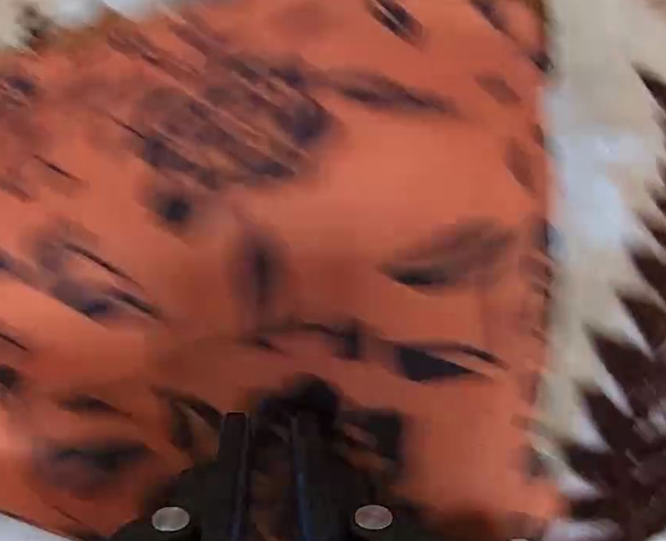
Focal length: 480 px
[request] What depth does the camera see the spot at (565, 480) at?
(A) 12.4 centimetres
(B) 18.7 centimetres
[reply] A
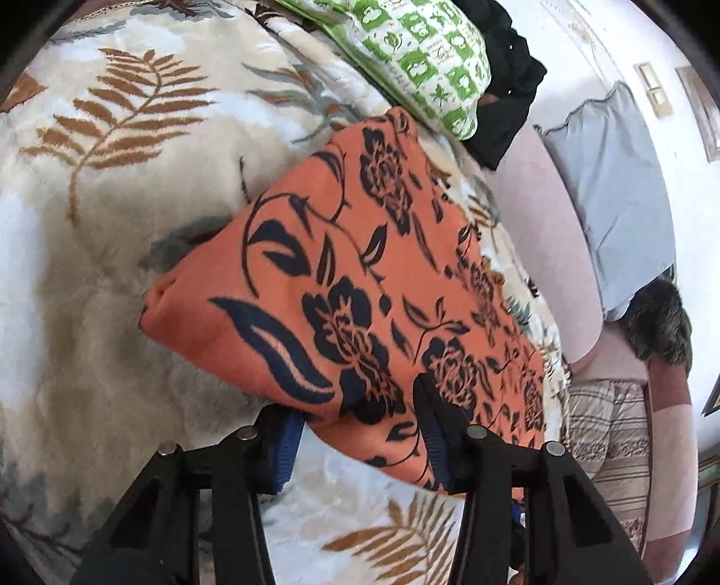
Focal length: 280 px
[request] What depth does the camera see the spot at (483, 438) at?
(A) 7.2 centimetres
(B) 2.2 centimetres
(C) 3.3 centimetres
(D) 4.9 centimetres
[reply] A
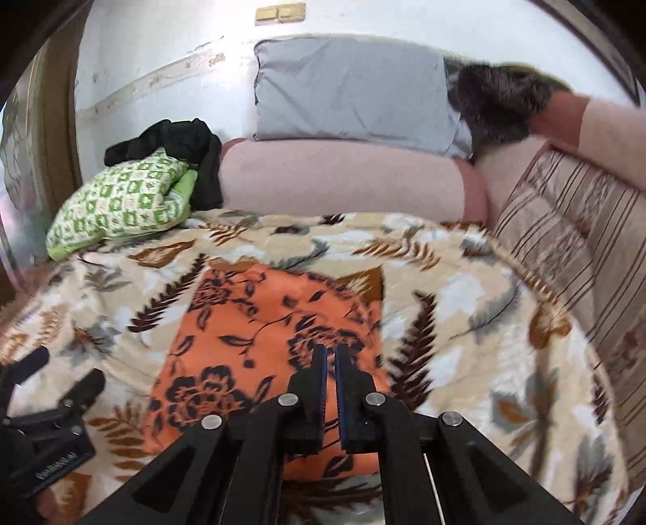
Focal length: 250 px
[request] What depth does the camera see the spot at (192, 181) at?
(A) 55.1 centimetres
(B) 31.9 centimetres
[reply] A
